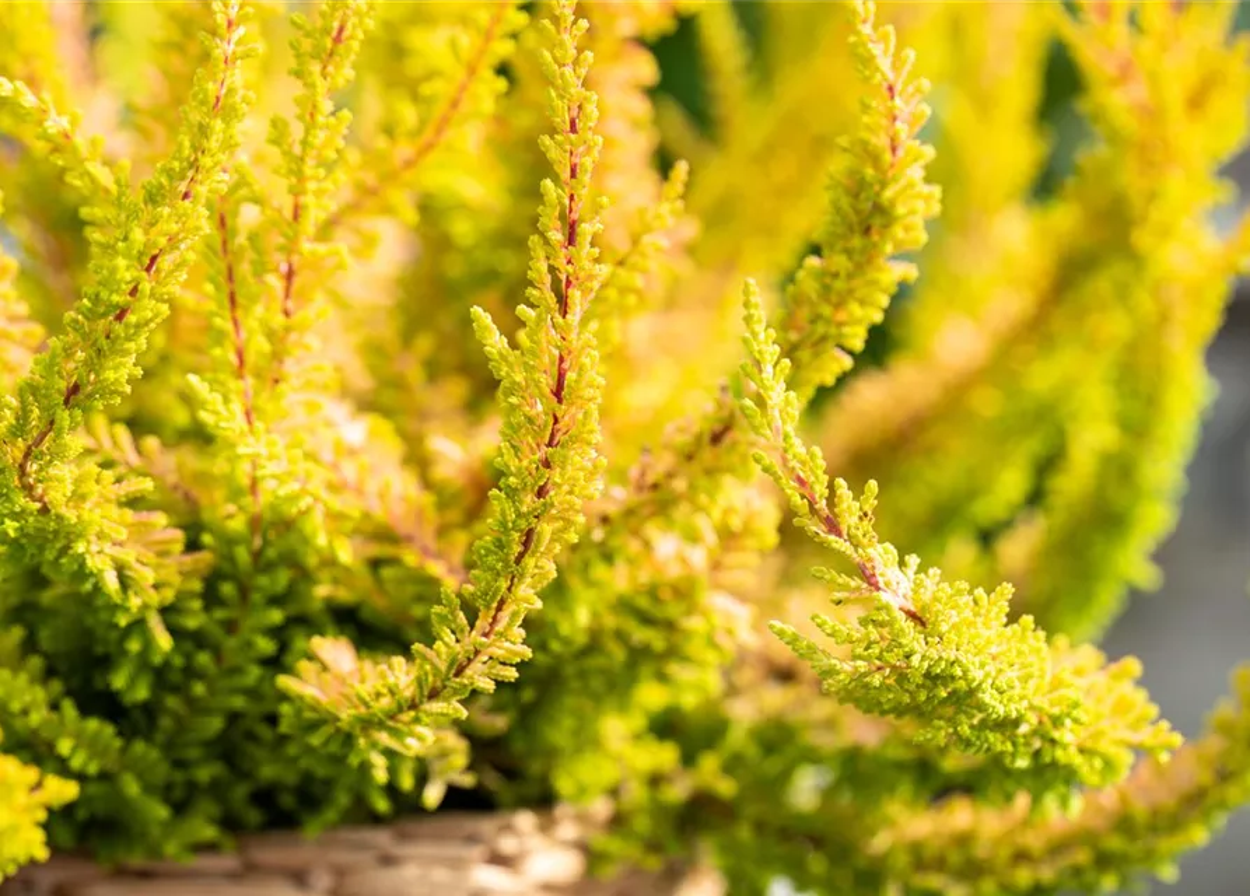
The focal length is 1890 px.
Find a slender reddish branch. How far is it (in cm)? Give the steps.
Pixel: (556, 416)
Endpoints: (434, 697), (577, 105)
Size in pixels = √((577 − 434)² + (697 − 105)²) = 609 px
Real size ≈ 6.9 cm
Distance = focal length × real size / size in pixels = 1890 × 6.9 / 609 = 21.4 cm
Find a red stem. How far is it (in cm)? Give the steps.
Pixel: (130, 294)
Endpoints: (25, 492), (235, 21)
Size in pixels = √((235 − 25)² + (492 − 21)²) = 516 px
Real size ≈ 5.9 cm
Distance = focal length × real size / size in pixels = 1890 × 5.9 / 516 = 21.6 cm
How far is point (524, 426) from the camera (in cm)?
21.4
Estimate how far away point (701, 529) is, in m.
0.26
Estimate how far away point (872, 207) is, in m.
0.24
